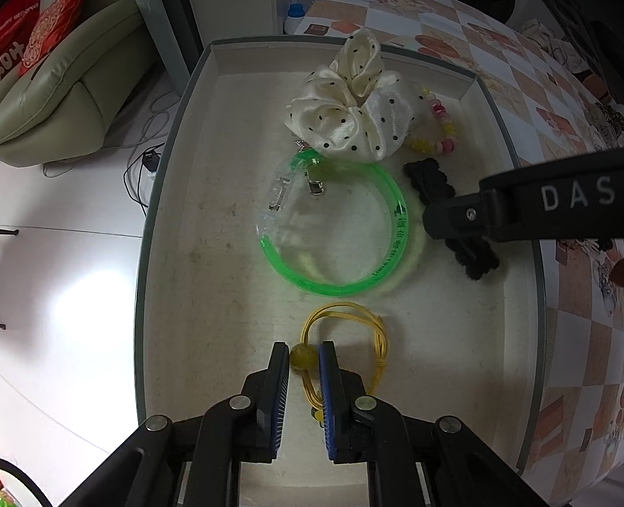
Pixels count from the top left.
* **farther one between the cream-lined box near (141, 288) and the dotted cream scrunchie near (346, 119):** dotted cream scrunchie
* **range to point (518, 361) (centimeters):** 12.4
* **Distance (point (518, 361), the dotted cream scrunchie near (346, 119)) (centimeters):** 17.2
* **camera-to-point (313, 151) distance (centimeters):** 13.7
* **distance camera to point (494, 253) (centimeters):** 13.9
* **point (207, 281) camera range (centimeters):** 13.7
